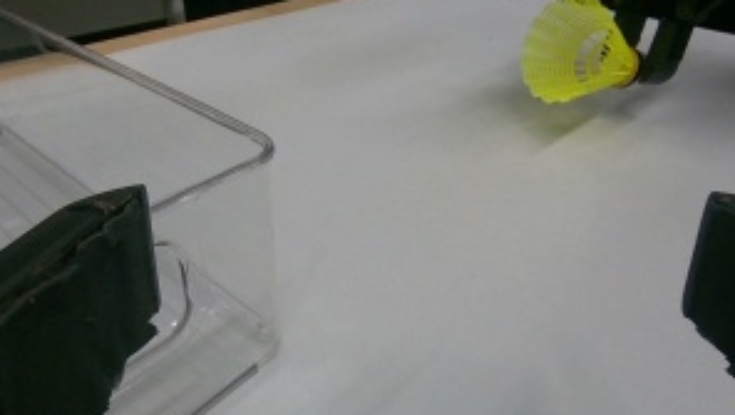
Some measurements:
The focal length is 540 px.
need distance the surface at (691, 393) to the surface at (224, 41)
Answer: distance from the surface at (691, 393) to the surface at (224, 41) is roughly 41.6 cm
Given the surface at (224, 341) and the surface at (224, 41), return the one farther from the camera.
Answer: Out of the surface at (224, 341) and the surface at (224, 41), the one further from the camera is the surface at (224, 41).
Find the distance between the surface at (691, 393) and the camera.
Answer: The surface at (691, 393) has a depth from the camera of 18.2 cm.
